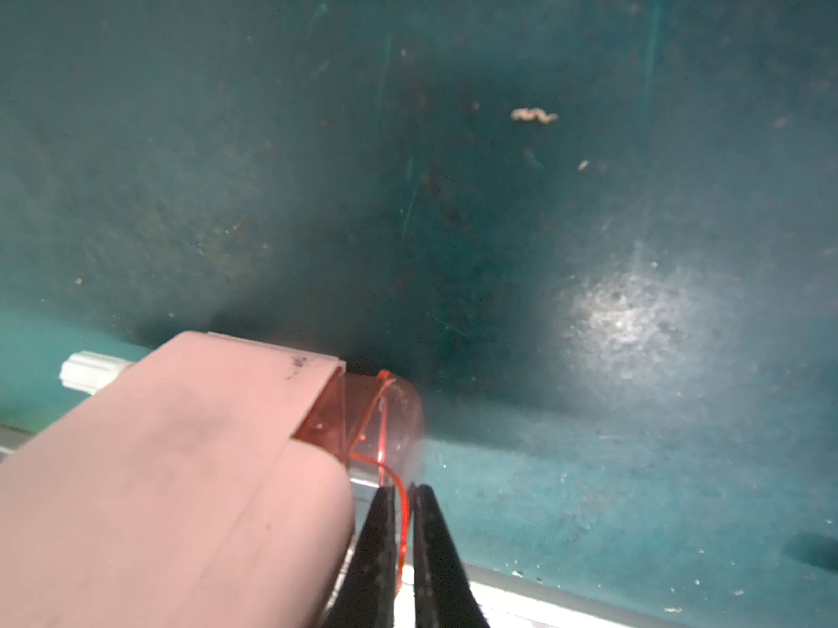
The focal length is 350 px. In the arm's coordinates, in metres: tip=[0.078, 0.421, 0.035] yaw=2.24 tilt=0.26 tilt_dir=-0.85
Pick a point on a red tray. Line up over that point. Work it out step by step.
Red tray: pixel (372, 414)
Spot straight below the gripper: (401, 472)
Error right in the image ≈ -0.009 m
Error up in the image ≈ 0.020 m
Image right, in the arm's axes = (cos(yaw), sin(yaw)) = (cos(2.24), sin(2.24)) = (-0.620, 0.784)
Image up, in the arm's axes = (-sin(yaw), cos(yaw)) = (-0.784, -0.620)
Move = error right × image right + error up × image up = -0.009 × (-0.620, 0.784) + 0.020 × (-0.784, -0.620) = (-0.010, -0.019) m
Goal = tip + move = (0.078, 0.421) + (-0.010, -0.019) = (0.068, 0.402) m
Distance to move = √((-0.010)² + (-0.019)²) = 0.021 m
Lined up before the move (within 0.02 m)? 0.021 ≥ 0.02, so no
